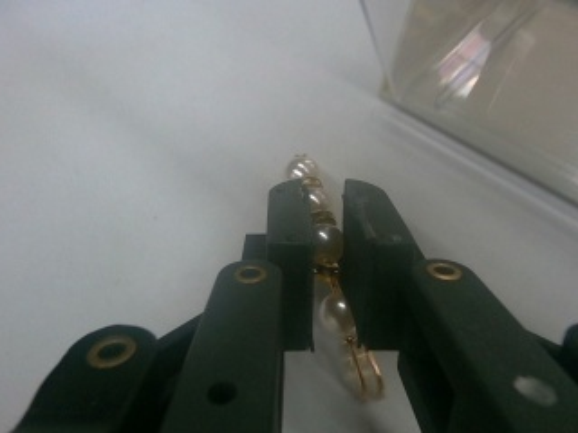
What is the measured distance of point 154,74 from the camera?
0.173m

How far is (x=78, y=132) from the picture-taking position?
0.515 feet

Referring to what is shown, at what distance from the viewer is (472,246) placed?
12.2 cm

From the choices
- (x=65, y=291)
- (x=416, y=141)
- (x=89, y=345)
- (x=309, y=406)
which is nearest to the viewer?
(x=89, y=345)

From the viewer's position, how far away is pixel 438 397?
67 mm

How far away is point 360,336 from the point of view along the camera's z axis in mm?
84

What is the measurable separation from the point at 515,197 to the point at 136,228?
12.8 cm

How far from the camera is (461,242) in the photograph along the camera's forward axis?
123 millimetres

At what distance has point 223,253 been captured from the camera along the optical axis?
12.6cm

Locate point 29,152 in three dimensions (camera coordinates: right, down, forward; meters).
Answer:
(-0.100, -0.025, 0.152)

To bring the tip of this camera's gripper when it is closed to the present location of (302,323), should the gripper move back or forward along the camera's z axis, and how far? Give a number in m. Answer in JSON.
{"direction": "back", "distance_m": 0.030}

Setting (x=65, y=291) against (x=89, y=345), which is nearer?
(x=89, y=345)

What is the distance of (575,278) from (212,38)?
0.174m

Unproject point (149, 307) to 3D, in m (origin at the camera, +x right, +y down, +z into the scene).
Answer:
(-0.042, 0.027, 0.118)

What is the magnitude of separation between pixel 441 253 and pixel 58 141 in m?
0.148

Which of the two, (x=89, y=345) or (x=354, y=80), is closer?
(x=89, y=345)

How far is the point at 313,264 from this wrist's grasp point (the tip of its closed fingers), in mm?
31

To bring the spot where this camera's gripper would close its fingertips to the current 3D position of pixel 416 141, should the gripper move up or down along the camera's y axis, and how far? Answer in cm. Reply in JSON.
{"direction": "up", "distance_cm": 3.5}

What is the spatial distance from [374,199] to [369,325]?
0.031 m

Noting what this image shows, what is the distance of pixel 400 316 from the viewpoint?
3.16 inches

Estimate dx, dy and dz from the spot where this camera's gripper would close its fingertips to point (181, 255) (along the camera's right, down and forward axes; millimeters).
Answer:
(-45, 6, 14)

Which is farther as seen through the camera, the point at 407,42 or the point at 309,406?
the point at 407,42

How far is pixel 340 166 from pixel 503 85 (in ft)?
0.262

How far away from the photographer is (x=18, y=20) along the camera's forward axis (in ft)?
0.657

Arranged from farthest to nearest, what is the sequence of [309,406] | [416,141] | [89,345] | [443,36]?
[443,36] > [416,141] > [309,406] > [89,345]

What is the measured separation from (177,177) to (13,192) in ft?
0.196

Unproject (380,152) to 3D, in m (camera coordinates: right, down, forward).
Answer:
(0.034, -0.024, 0.144)
